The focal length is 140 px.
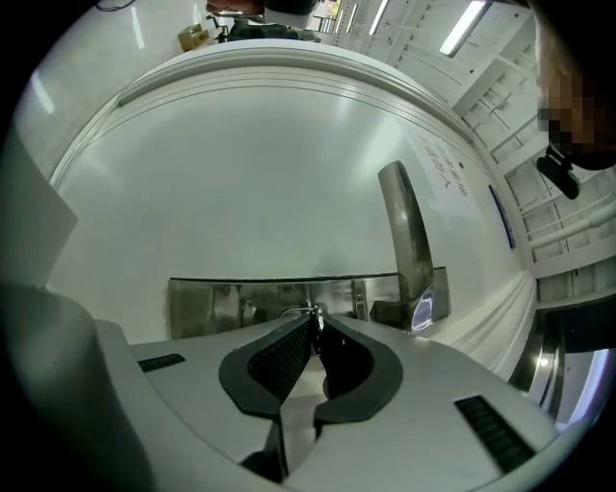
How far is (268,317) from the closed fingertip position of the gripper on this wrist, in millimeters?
31

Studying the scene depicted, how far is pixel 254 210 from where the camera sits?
140 millimetres

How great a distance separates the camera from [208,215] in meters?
0.13

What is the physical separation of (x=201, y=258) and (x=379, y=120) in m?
0.41

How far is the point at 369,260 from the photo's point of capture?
0.484 ft

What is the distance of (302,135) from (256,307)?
227 mm

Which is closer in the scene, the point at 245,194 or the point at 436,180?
the point at 245,194

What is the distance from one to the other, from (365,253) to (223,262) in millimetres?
140

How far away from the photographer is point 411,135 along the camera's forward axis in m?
0.26

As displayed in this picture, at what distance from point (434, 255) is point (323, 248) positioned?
166mm

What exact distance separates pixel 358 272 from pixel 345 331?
7.1 cm

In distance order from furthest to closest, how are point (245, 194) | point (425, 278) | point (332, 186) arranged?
point (332, 186) → point (245, 194) → point (425, 278)

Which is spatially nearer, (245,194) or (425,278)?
(425,278)

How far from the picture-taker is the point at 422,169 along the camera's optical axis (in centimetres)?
22.4

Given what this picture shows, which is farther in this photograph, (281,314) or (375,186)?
(375,186)

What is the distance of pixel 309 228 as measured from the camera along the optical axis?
0.14 meters

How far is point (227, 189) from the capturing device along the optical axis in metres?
0.14

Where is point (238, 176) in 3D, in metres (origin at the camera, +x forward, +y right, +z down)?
(0.147, -0.084, -0.078)

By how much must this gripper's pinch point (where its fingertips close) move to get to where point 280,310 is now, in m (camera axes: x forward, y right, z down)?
(0.008, -0.019, 0.003)

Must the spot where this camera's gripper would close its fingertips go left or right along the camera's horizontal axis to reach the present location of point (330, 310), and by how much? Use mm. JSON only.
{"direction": "right", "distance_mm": 24}

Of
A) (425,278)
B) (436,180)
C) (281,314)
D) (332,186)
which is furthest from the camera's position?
(436,180)

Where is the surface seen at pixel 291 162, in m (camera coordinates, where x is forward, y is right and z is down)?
(0.166, -0.025, -0.102)

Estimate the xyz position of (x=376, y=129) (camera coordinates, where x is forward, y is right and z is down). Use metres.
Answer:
(0.233, 0.132, -0.233)

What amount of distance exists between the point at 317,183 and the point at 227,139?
5.70 inches

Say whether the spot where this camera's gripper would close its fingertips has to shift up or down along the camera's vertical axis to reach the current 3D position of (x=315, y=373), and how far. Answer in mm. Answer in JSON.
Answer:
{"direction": "down", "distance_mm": 55}

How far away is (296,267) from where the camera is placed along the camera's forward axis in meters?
0.13

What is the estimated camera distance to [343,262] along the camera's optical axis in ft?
0.47
